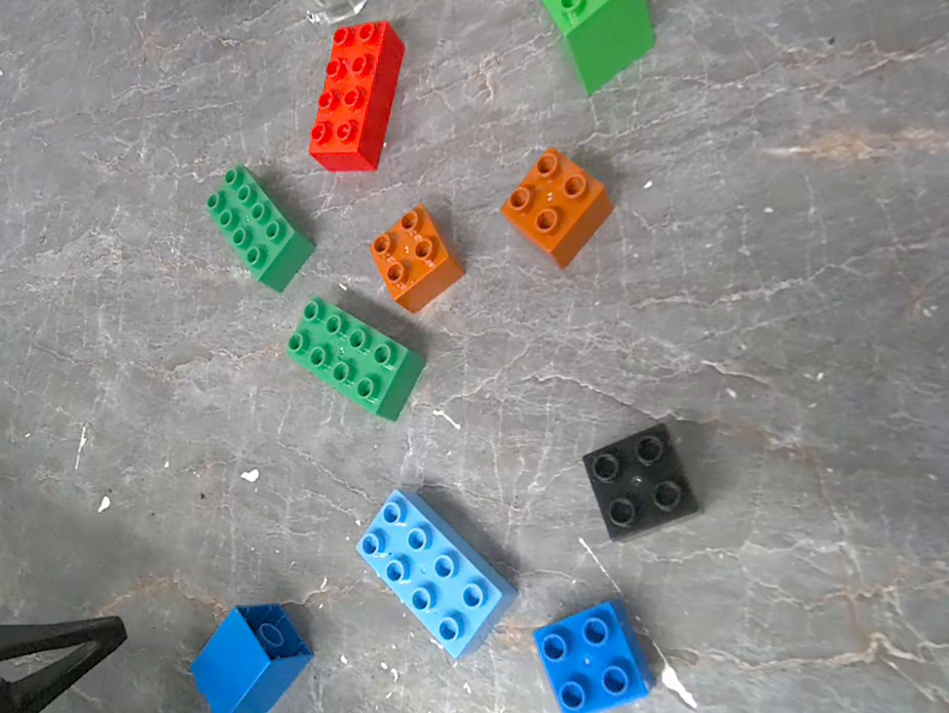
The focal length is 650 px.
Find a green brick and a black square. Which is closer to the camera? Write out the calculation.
Green brick: pixel (362, 364), depth ≈ 30.2 cm
Black square: pixel (635, 474), depth ≈ 23.7 cm
Comparison: 23.7 < 30.2
Closer to the camera: black square
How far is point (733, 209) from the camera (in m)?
0.252
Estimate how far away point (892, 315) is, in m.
0.223
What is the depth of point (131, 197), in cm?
43.5
